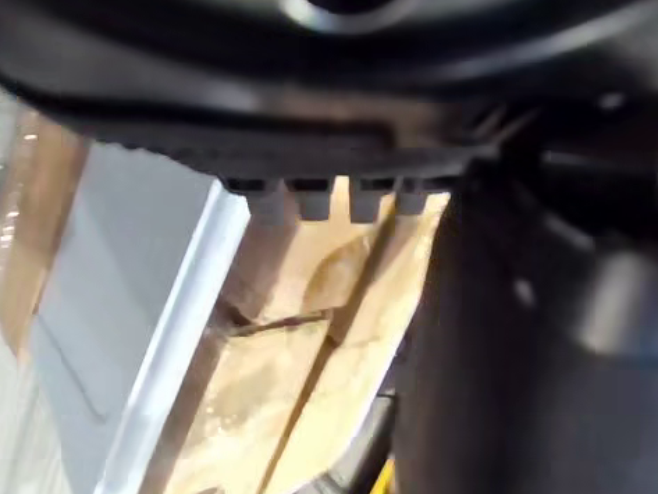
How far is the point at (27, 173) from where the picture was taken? Roughly 67.7 cm.
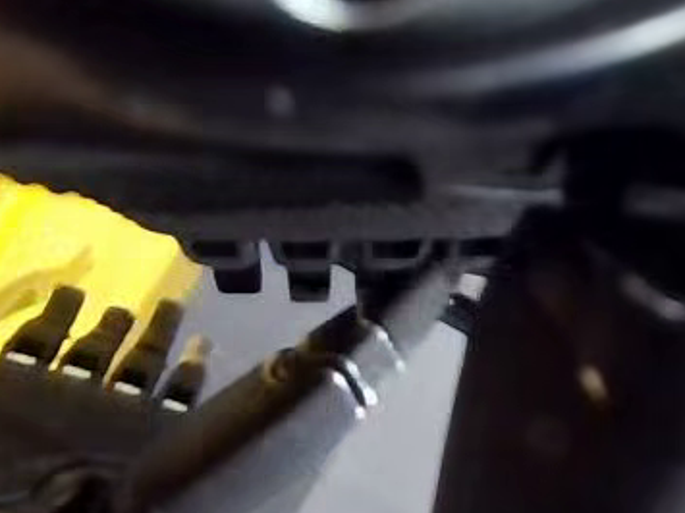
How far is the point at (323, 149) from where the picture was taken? Roughly 5.5 cm.
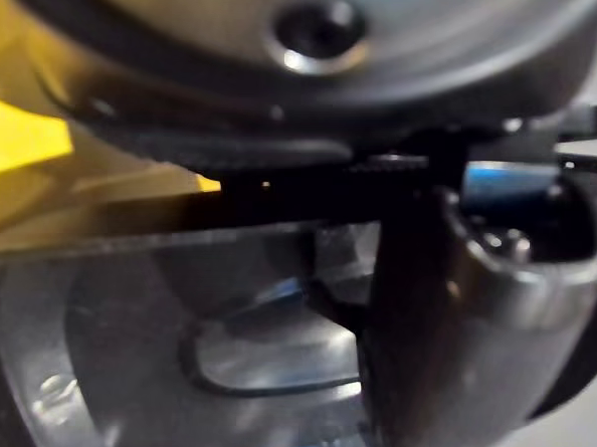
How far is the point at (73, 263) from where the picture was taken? Roughly 12.7 cm.
